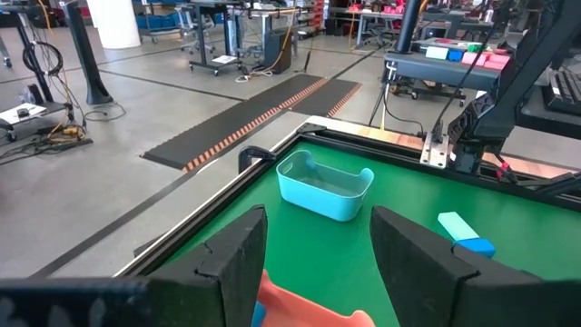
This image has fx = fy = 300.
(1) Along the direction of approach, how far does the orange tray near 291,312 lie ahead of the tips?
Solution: 6.1 inches.
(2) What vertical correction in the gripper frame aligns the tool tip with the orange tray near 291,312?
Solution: 8.2 inches down.
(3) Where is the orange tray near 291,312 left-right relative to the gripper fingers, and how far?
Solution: 0.5 inches left.
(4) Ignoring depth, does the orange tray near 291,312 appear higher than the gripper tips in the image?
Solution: No.
